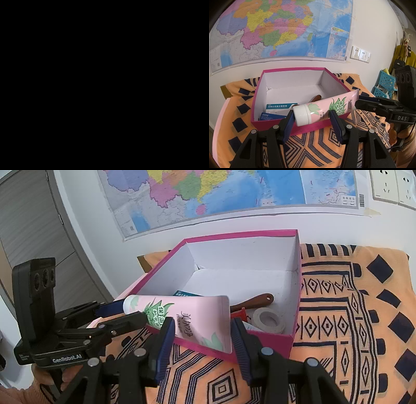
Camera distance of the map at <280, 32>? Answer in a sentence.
The camera sees the map at <280, 32> at a depth of 25.6 cm.
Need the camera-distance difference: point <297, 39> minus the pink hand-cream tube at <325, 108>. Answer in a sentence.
Seen from the camera, point <297, 39> lies further off than the pink hand-cream tube at <325, 108> by about 18.3 cm.
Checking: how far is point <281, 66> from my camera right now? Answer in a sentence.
In this image, the depth of point <281, 66> is roughly 35.5 cm.
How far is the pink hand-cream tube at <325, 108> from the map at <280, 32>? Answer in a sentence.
Measured point to point, the pink hand-cream tube at <325, 108> and the map at <280, 32> are 35.3 cm apart.
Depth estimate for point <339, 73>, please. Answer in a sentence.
Point <339, 73> appears at a camera distance of 47.5 cm.
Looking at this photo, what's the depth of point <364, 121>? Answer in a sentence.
The range from the camera to point <364, 121> is 26.9 cm.
